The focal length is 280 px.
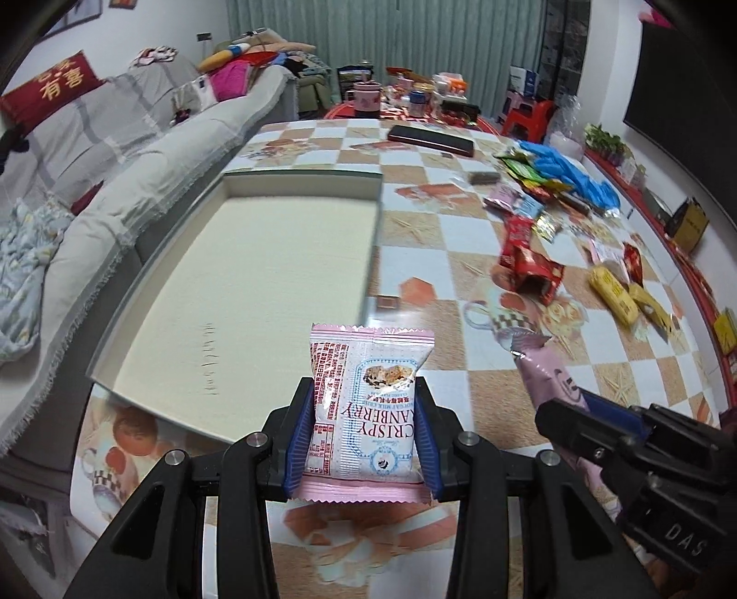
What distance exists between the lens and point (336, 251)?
0.257 m

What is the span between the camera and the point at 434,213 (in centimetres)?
30.1

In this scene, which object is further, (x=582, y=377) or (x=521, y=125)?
(x=521, y=125)

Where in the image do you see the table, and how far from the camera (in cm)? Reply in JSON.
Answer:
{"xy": [483, 383], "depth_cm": 18.6}

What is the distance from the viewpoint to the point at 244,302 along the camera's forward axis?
22.0 cm

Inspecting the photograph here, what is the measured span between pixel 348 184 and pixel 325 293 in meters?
0.150

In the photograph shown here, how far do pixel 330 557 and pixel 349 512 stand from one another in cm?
3.3

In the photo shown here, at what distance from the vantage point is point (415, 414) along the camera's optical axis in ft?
0.322

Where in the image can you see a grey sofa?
(141, 155)

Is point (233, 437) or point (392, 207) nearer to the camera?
point (233, 437)

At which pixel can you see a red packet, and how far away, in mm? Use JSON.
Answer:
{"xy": [529, 267], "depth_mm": 219}

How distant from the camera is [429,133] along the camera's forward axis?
1.464 feet

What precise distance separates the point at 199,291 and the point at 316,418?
0.628 feet

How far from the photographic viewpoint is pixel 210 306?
0.218 m

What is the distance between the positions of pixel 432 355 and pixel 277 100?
1996 mm

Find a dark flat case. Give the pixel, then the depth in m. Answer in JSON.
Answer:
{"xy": [430, 138], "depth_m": 0.431}

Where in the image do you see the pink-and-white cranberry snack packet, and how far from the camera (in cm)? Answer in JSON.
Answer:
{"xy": [366, 406], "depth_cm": 10.2}

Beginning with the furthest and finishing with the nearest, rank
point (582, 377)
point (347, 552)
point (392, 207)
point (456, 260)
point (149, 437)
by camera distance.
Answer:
point (392, 207)
point (456, 260)
point (582, 377)
point (149, 437)
point (347, 552)

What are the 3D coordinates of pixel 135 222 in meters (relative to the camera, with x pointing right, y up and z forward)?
(-0.746, 0.303, 0.674)

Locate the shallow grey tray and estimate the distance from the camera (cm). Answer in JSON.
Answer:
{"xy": [373, 258], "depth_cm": 25.3}

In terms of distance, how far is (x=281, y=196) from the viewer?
317 millimetres

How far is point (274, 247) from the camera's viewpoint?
0.853 feet

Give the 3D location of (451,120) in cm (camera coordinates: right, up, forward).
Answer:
(31.2, 67.9, 78.1)
